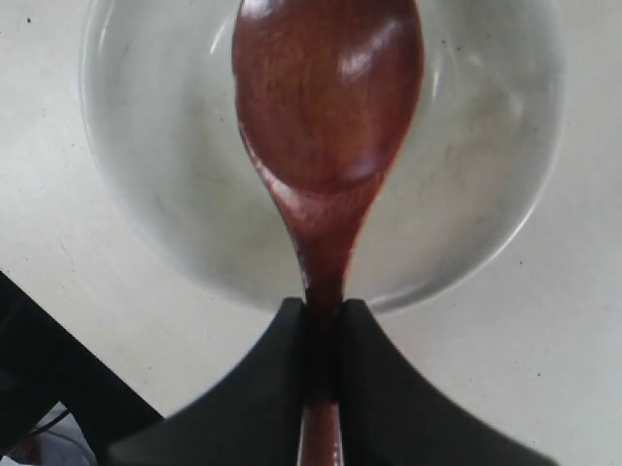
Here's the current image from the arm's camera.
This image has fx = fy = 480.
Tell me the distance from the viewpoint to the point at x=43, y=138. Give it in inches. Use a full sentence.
Judging by eye, the point at x=43, y=138 is 7.7 inches from the camera.
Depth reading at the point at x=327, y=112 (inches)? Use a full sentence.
Looking through the camera, the point at x=327, y=112 is about 3.9 inches away.
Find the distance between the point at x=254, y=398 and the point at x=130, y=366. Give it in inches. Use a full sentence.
The 3D distance between the point at x=254, y=398 and the point at x=130, y=366 comes to 7.8 inches.
